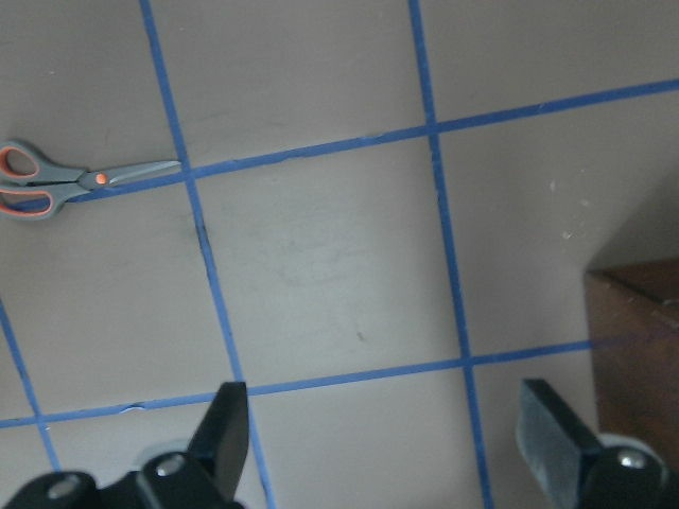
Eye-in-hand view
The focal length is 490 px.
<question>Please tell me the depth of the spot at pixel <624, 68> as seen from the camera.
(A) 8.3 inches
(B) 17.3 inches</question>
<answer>(B)</answer>
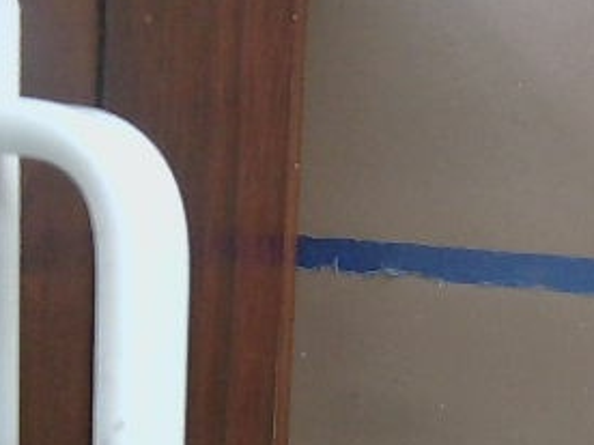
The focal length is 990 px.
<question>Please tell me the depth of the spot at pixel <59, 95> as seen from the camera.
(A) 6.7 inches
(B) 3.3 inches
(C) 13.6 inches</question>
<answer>(A)</answer>
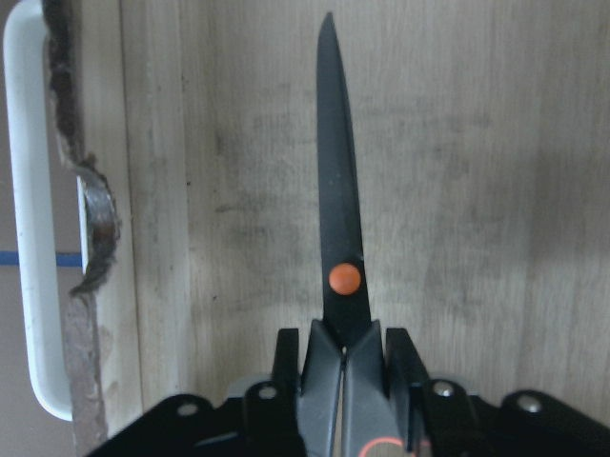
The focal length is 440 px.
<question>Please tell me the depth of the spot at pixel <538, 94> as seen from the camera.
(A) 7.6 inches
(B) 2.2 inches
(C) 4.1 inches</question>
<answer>(A)</answer>
